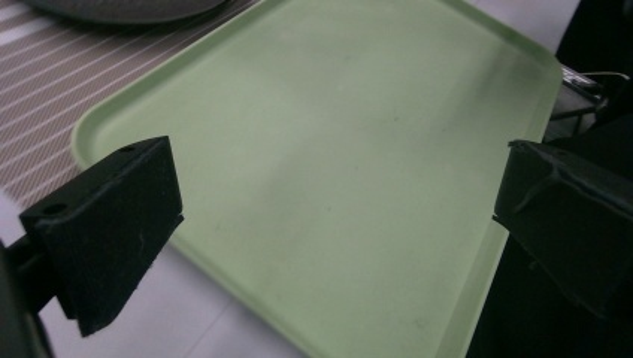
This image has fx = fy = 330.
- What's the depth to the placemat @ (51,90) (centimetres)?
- 21.9 centimetres.
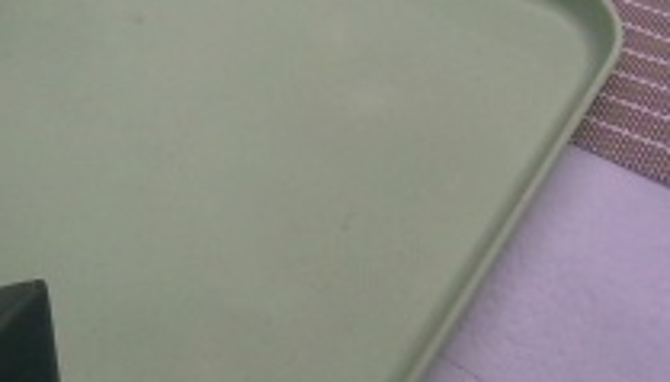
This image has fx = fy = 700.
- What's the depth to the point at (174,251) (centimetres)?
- 21.3 centimetres.
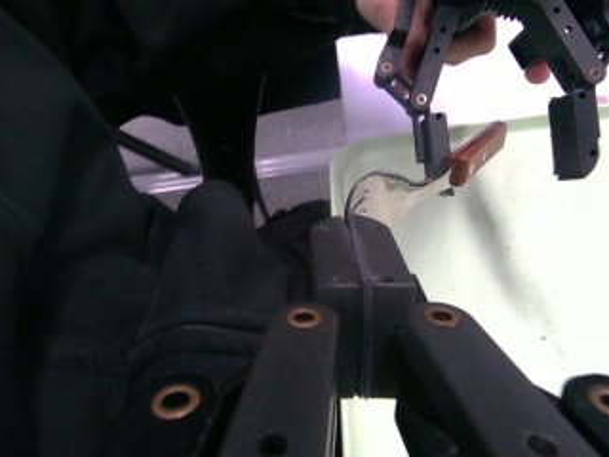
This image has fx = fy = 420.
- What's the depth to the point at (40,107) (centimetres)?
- 24.6 centimetres.
